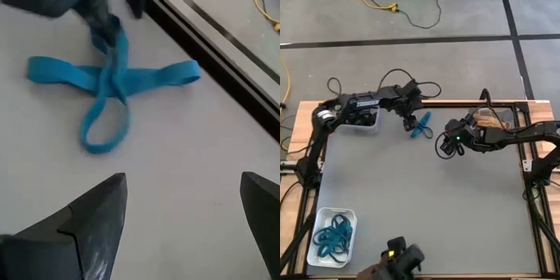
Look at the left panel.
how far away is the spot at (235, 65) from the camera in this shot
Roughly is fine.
27 centimeters.
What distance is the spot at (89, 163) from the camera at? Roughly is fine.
About 21 centimeters from the camera.
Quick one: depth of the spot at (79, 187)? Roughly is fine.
About 20 centimeters.
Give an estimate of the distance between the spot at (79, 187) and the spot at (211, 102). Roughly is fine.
roughly 16 centimeters
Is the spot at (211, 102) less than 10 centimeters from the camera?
no
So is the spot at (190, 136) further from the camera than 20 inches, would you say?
no
